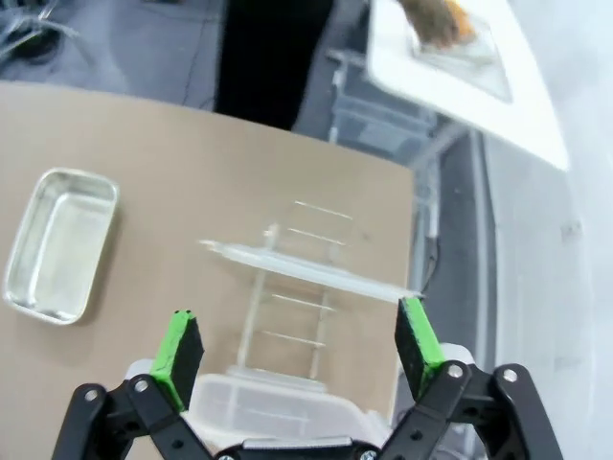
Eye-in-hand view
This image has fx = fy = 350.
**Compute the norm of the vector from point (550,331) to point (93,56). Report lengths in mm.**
2593 mm

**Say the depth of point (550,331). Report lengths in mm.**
1125 mm

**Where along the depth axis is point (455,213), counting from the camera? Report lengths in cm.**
169.3 cm

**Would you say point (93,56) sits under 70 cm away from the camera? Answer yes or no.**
no

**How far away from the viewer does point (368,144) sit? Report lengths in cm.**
165.3 cm

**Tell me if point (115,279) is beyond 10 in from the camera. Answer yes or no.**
yes

